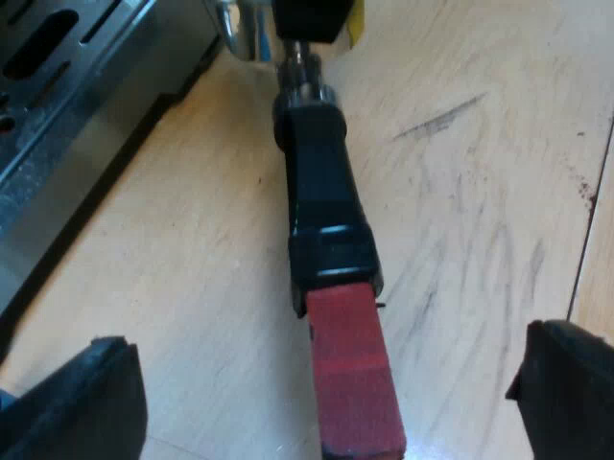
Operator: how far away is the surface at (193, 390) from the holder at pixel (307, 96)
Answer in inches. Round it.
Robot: 6 in.
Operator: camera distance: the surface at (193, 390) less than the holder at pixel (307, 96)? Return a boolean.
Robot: False
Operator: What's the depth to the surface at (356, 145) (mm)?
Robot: 341 mm.
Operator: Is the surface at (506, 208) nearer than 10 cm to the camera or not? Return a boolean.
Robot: False
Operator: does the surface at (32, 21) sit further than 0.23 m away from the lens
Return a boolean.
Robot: True
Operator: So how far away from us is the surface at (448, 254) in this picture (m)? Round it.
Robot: 0.30 m.
